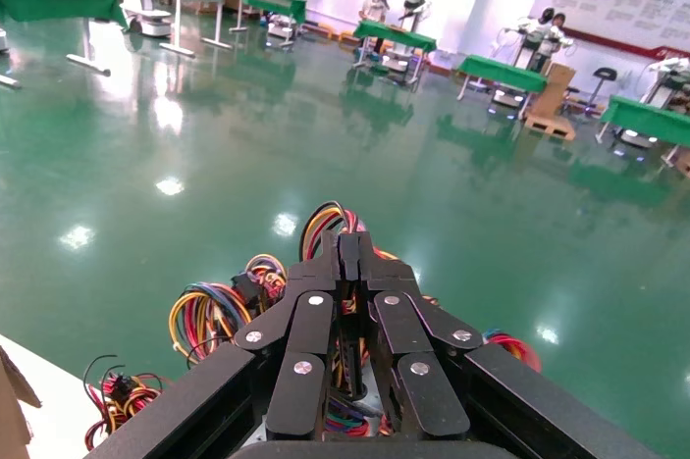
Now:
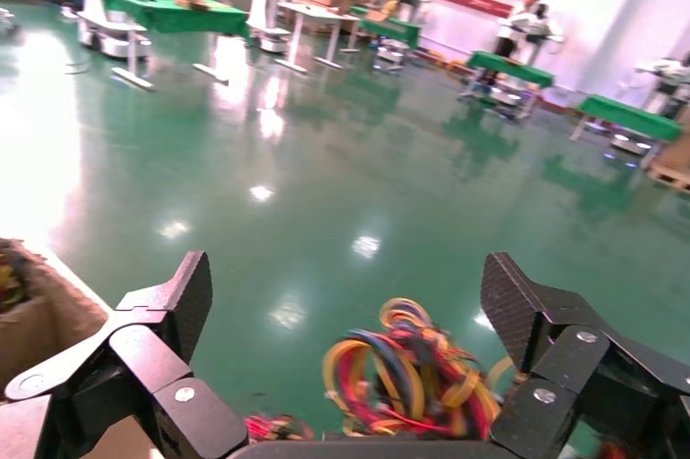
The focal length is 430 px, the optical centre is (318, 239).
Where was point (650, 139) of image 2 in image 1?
[523, 92]
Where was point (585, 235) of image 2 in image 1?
[478, 186]
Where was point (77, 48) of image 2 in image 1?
out of view
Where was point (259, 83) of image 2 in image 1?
[146, 71]
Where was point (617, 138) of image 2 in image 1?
[497, 94]
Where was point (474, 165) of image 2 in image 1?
[375, 132]
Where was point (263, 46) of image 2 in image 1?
[144, 30]
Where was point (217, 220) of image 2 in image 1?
[114, 218]
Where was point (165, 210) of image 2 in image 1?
[53, 215]
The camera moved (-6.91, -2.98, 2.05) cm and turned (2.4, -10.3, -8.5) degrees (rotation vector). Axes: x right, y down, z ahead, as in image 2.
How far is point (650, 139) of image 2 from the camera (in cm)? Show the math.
Match in image 1: (523, 92)
Lens distortion: small
Without the rotation = (523, 92) rotated by (-2.4, 10.3, 8.5) degrees = (646, 137)
Shift in x = 646 - 650 = -4 px, too small to triangulate
Estimated depth: about 632.0 cm
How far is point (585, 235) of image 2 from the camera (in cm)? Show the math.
Match in image 1: (478, 186)
Lens distortion: small
Without the rotation = (478, 186) rotated by (-2.4, 10.3, 8.5) degrees = (578, 233)
Shift in x = 578 - 585 = -7 px, too small to triangulate
Estimated depth: about 359.0 cm
